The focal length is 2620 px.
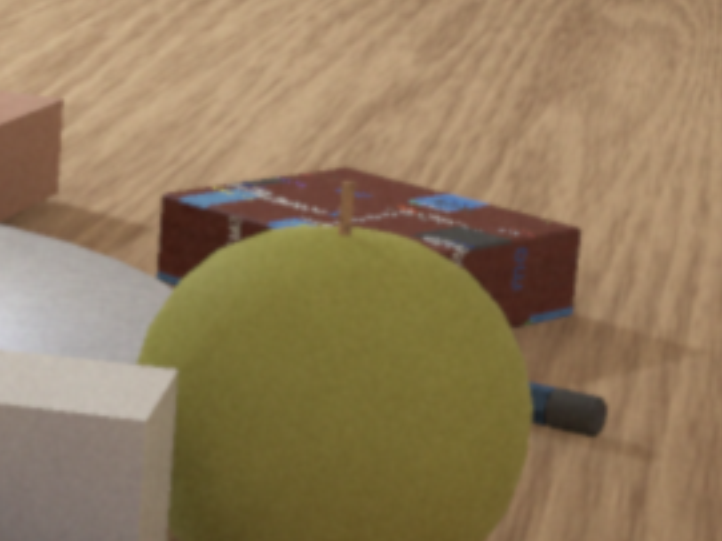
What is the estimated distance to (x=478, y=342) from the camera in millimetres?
491

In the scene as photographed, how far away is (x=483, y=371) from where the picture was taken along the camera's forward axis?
48.9cm

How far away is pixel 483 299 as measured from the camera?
503mm

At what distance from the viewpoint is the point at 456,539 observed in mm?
492

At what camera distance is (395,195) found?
2.498 ft

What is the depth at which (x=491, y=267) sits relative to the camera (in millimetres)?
714

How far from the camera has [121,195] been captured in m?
0.85
